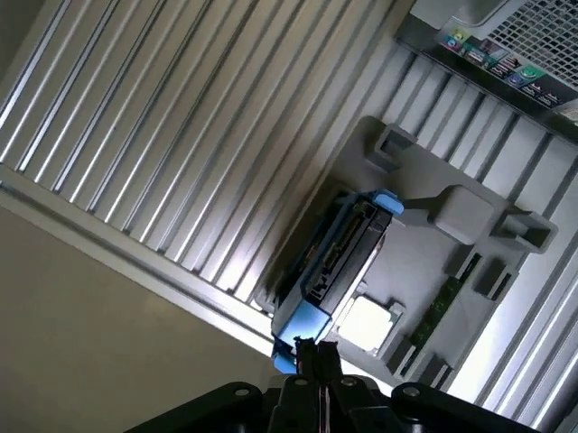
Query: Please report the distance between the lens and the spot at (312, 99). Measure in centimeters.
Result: 35.0 centimeters
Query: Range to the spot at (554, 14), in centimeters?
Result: 23.8 centimeters
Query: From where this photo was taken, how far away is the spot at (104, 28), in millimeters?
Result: 346 millimeters
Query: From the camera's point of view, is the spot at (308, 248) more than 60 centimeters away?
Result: nope
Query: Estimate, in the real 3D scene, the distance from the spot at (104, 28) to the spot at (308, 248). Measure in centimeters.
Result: 29.4 centimeters
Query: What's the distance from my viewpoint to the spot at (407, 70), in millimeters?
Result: 350 millimeters
